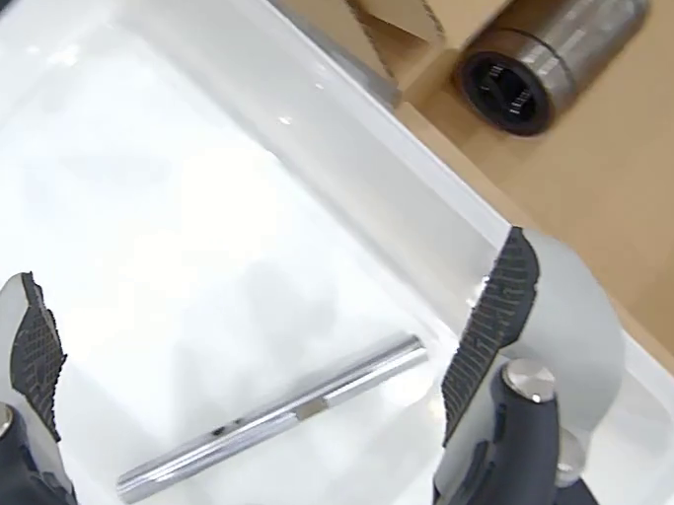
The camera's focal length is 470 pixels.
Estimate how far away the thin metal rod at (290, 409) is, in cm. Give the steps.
Actual size ≈ 16.1 cm
Opposite edges: (118, 493), (422, 346)
Size in the image = √((422 - 118)² + (493 - 346)²) = 338 px
Depth = focal length · actual size / size in the image = 470 · 16.1 / 338 = 22.4 cm
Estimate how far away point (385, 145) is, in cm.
13.9
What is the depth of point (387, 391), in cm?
22.5
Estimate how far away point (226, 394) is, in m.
0.225
